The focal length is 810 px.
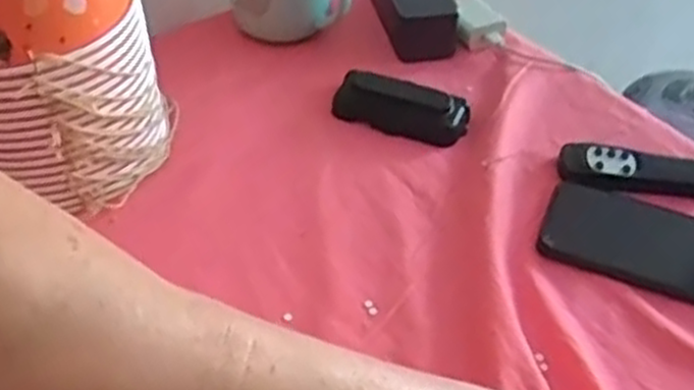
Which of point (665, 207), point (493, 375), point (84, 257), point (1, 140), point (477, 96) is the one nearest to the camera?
point (84, 257)

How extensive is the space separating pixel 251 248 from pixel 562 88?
312 mm

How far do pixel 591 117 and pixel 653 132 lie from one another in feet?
0.172

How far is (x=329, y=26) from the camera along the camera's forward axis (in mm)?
739

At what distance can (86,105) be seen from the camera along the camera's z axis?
524 millimetres

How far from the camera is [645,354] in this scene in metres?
0.501

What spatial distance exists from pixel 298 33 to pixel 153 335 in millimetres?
560

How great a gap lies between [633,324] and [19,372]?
0.421 meters

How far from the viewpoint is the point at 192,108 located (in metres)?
0.664

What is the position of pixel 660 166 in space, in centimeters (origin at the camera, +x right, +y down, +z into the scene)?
(24.0, -2.2, 61.5)

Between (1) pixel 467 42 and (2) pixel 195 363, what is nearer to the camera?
(2) pixel 195 363

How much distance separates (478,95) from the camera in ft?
2.246

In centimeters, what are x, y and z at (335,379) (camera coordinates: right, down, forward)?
(-0.3, 5.5, 24.0)

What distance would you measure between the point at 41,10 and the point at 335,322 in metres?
0.263

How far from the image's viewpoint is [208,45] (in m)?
0.721

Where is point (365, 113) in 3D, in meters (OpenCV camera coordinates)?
(0.015, -0.067, 0.662)

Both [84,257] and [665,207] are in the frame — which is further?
[665,207]

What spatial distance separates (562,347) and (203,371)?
334 millimetres

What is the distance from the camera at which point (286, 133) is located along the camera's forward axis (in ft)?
2.122

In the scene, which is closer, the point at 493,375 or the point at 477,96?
the point at 493,375

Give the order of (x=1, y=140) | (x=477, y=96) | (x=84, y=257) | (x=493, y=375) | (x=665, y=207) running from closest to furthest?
1. (x=84, y=257)
2. (x=493, y=375)
3. (x=1, y=140)
4. (x=665, y=207)
5. (x=477, y=96)

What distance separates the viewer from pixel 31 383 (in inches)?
7.48

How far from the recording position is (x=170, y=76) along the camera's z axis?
685 millimetres
